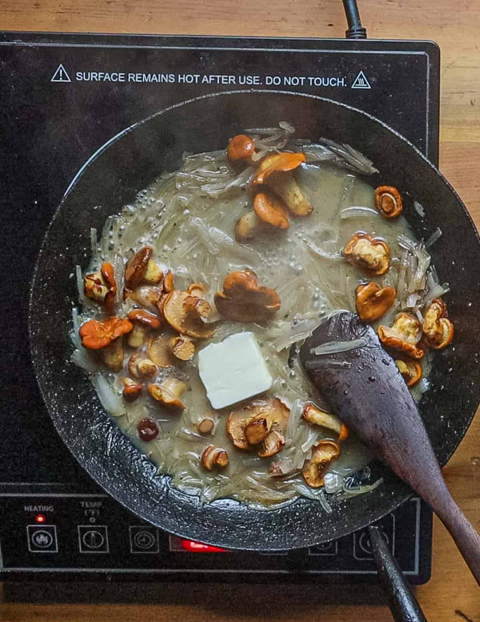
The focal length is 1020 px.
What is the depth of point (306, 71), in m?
0.62
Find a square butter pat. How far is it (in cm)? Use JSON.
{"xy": [233, 370], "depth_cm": 60.5}
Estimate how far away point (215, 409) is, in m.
0.61
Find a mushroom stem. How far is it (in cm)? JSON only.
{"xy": [290, 193], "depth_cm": 60.9}
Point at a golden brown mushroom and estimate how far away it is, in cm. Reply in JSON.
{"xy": [247, 298], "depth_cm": 60.3}
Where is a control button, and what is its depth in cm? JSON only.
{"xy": [365, 539], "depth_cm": 63.5}
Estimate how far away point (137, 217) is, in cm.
62.5
